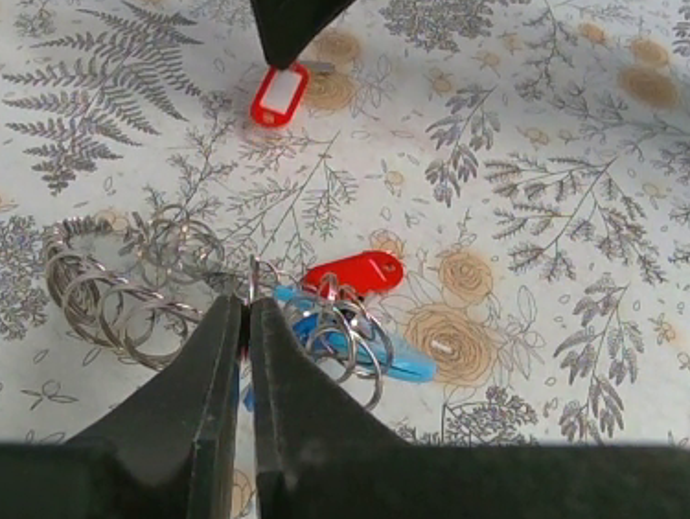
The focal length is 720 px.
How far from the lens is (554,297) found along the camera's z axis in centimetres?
35.3

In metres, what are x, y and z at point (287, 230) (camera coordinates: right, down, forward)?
(-0.028, -0.014, 0.340)

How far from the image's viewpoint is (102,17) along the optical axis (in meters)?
0.40

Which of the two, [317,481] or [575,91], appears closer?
[317,481]

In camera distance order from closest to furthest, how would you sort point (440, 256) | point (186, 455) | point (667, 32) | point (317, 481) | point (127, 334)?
point (317, 481)
point (186, 455)
point (127, 334)
point (440, 256)
point (667, 32)

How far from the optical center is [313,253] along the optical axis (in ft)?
1.10

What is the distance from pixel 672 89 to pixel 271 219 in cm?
29.6

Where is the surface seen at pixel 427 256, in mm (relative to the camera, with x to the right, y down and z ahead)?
(39, -2, 350)

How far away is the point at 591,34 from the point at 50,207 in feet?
1.24

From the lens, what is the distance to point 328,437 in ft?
0.27

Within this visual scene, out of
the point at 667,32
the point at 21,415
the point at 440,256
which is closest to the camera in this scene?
the point at 21,415

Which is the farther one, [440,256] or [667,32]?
[667,32]

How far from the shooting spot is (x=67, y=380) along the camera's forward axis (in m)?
0.27

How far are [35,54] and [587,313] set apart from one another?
31.5cm

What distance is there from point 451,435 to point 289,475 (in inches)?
10.42

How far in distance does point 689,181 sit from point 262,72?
0.822 feet

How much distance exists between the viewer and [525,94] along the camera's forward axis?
1.455 feet

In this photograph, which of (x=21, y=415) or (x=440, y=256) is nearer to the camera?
(x=21, y=415)

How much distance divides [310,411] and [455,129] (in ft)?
1.12

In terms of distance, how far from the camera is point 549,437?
1.010 feet

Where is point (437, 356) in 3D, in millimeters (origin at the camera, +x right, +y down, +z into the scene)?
(39, 41, 319)

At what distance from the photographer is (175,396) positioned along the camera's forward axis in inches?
3.61

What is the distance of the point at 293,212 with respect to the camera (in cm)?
34.7
